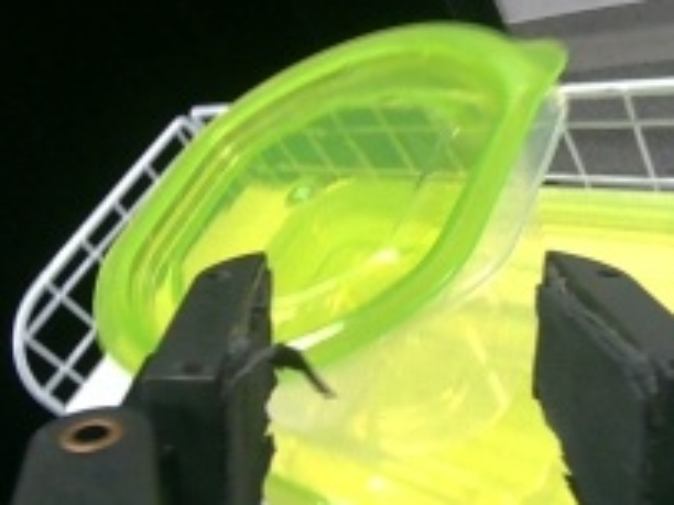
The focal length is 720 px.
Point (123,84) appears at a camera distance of 1309 millimetres.
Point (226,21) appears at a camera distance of 1443 millimetres.
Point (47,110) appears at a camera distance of 1219 millimetres.
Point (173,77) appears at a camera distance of 1382 millimetres.
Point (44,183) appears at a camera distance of 1230 millimetres.
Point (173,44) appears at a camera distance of 1374 millimetres.
